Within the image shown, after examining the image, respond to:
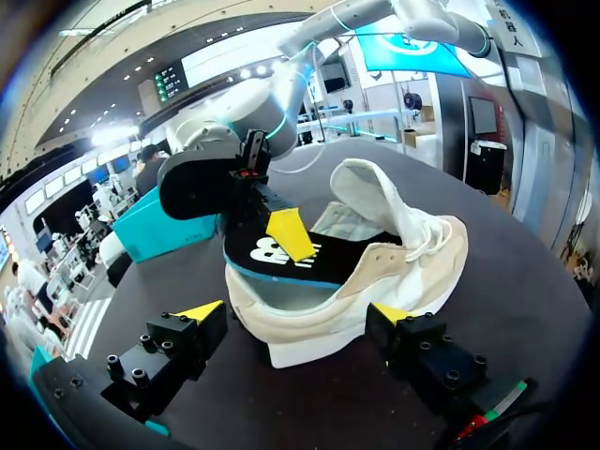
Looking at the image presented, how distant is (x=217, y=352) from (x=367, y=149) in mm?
810

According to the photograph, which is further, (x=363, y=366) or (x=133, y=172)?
(x=133, y=172)

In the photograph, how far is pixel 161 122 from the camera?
15.549ft

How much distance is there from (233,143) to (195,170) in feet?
0.230

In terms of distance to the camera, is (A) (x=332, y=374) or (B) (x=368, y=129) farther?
(B) (x=368, y=129)

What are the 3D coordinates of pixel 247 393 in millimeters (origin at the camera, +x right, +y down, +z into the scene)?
(-52, 170, 150)

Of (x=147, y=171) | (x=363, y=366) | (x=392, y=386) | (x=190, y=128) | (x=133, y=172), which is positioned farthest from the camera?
(x=133, y=172)

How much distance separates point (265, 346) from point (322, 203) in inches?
12.70

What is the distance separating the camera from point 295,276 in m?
0.135

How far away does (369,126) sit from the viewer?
171.05 inches

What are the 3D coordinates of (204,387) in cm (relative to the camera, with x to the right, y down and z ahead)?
(-10.8, 18.3, 15.6)

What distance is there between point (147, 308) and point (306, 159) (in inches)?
29.41

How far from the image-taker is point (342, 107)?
4.851 meters

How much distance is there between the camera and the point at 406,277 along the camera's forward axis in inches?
5.70

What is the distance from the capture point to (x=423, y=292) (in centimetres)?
14.6

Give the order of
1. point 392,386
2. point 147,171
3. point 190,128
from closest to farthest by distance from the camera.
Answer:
point 392,386 < point 190,128 < point 147,171

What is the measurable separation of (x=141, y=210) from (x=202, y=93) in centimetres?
658.0

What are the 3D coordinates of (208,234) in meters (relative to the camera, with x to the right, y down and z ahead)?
(-0.212, 0.012, 0.439)

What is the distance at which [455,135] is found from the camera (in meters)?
1.294

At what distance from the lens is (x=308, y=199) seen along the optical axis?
1.555 feet

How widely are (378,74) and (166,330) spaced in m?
4.754

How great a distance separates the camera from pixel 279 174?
2.311 ft

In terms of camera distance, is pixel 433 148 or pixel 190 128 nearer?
pixel 190 128
